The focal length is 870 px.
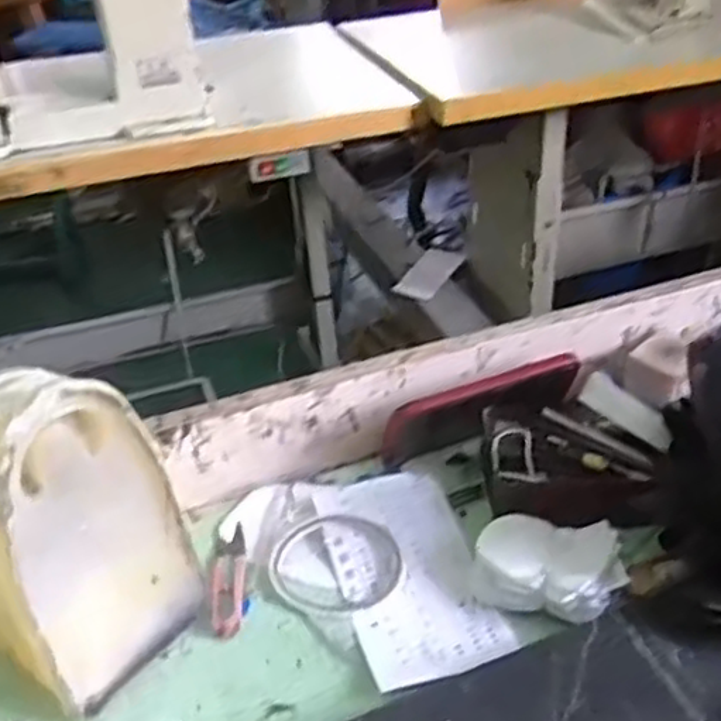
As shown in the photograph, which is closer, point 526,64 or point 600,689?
point 600,689

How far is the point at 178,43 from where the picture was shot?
1286 mm

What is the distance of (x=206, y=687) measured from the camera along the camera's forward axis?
0.53 meters

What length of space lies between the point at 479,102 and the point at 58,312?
5.619ft

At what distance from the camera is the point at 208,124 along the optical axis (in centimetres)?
134.4

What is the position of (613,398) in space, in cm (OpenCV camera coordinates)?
(18.8, 2.8, 63.9)

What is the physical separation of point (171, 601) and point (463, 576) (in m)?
0.19

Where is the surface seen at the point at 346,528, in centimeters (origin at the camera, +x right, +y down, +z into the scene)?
(-1.0, 12.0, 61.8)

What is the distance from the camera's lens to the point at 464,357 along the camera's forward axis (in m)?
0.67

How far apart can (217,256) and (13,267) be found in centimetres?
96.9

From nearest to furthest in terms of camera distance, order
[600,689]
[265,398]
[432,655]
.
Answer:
[600,689], [432,655], [265,398]

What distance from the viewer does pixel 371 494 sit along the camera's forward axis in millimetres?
643

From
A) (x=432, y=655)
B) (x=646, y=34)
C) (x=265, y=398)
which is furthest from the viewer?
(x=646, y=34)

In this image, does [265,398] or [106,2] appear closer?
[265,398]

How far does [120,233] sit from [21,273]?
29.7 centimetres

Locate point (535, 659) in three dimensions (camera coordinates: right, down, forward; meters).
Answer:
(0.104, 0.179, 0.505)

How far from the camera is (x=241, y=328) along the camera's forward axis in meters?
1.93

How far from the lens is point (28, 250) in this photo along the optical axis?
2.56 m

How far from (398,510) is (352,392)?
0.09 meters

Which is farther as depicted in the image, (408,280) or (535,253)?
(408,280)

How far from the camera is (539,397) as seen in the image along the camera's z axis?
2.219 ft

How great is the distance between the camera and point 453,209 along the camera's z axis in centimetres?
263.1

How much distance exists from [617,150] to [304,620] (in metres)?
1.64
